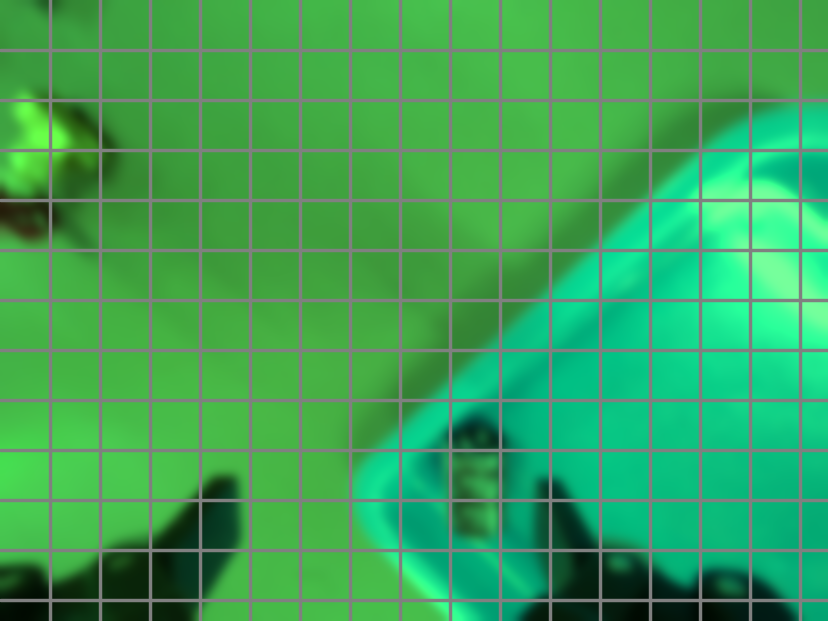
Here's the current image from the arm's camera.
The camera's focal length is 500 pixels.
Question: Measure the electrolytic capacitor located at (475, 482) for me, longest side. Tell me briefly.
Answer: Around 53 mm, longest side.

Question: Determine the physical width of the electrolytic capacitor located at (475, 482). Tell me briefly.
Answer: Somewhere near 27 mm.

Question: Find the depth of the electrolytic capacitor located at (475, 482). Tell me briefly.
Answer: 227 mm from the camera.

